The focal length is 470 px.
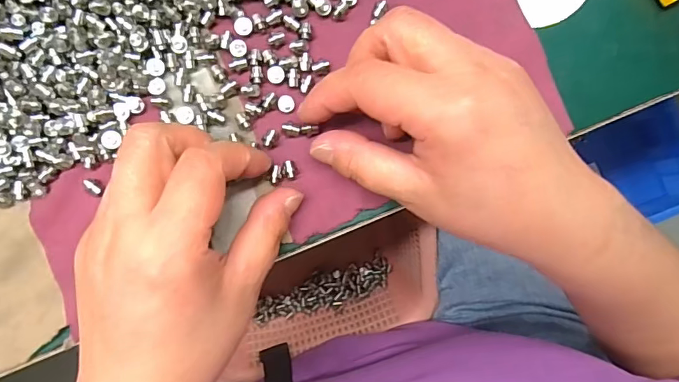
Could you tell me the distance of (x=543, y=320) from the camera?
1.235 ft

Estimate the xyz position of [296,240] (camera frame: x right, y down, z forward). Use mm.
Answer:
(-21, 24, 231)

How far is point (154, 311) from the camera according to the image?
0.173 m

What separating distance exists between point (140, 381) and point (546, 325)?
31.2 centimetres

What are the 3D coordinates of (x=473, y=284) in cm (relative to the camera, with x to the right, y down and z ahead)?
(10.8, 7.5, 38.1)

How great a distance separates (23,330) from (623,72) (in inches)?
12.70

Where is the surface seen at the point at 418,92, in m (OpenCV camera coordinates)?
(0.029, -0.036, 0.176)

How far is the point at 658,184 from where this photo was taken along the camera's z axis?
104.8 cm

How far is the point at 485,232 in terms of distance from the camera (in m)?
0.191

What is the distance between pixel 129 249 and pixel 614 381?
21.3cm

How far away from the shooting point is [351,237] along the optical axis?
0.466 metres

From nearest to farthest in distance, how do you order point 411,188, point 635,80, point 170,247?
point 170,247, point 411,188, point 635,80

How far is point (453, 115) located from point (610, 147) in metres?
1.152

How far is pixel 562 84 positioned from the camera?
24.3 cm

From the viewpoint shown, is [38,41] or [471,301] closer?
[38,41]

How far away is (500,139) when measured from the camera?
17.4 cm

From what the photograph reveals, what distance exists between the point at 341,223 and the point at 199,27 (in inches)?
4.65

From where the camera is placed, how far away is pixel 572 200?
190 mm

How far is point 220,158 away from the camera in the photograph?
18.6cm

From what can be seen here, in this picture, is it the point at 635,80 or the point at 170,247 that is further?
the point at 635,80

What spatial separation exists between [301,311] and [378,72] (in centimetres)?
33.0

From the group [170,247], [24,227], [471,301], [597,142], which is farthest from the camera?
[597,142]

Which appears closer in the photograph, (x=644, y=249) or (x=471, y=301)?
(x=644, y=249)
